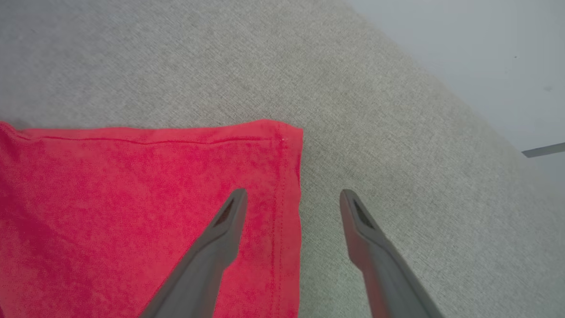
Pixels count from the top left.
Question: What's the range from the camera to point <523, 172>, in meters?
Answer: 0.204 meters.

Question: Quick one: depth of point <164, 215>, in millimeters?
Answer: 146 millimeters.

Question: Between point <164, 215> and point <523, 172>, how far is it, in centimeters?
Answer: 30.2 centimeters.

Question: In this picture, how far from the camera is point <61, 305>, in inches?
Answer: 5.0 inches.

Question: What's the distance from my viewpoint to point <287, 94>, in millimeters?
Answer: 172 millimeters.

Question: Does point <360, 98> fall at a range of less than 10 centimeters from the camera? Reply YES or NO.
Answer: NO.

